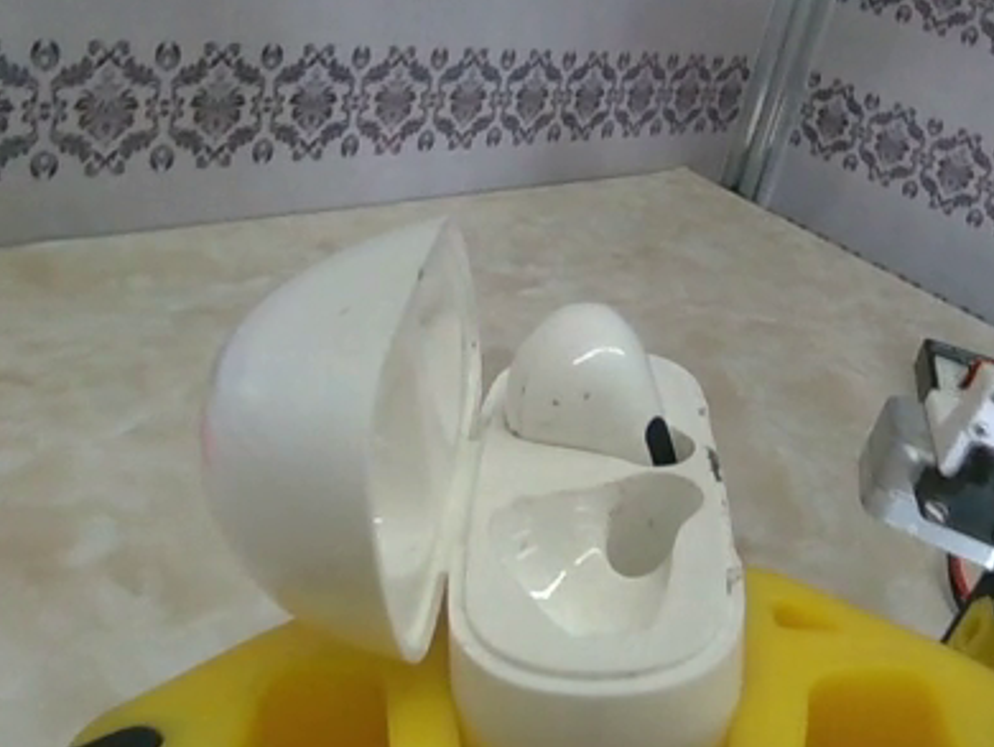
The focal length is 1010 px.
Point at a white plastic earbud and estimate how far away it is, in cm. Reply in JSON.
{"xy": [584, 391], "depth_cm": 8.4}
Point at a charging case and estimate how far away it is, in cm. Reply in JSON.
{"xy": [381, 495], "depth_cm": 6.3}
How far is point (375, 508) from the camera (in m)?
0.061
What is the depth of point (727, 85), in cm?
88.2
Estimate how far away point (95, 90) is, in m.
0.497
